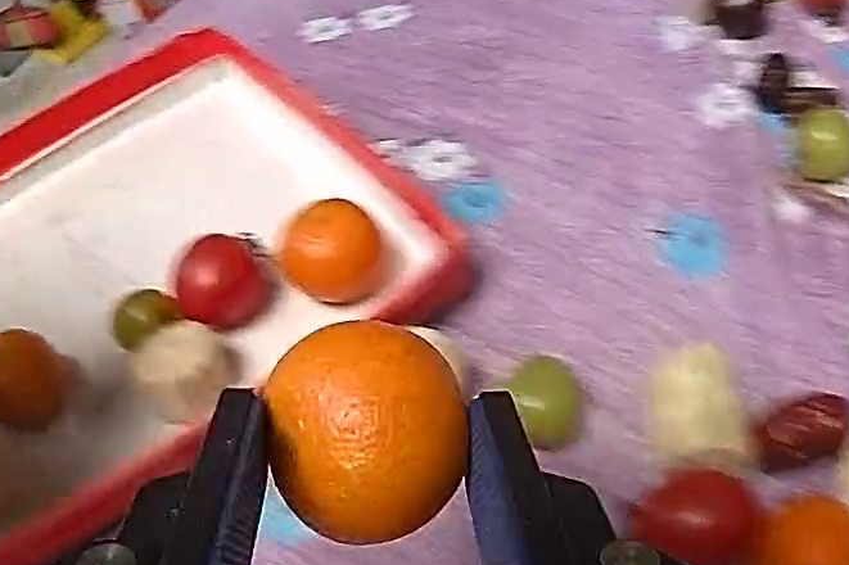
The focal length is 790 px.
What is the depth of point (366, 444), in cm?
11.1
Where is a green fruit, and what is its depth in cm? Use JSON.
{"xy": [542, 389], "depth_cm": 21.3}
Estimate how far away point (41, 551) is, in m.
0.204
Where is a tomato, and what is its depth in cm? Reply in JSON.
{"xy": [699, 516], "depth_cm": 16.7}
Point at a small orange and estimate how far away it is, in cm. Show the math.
Position in the image: (328, 249)
Endpoints: (286, 227), (379, 273)
Span in the image = √((379 − 286)² + (273 − 227)²) = 104 px
Physical span ≈ 3.5 cm
Distance from the camera = focal length × physical span ÷ span in the image = 790 × 3.5 ÷ 104 = 26.6 cm
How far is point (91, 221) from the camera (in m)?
0.332
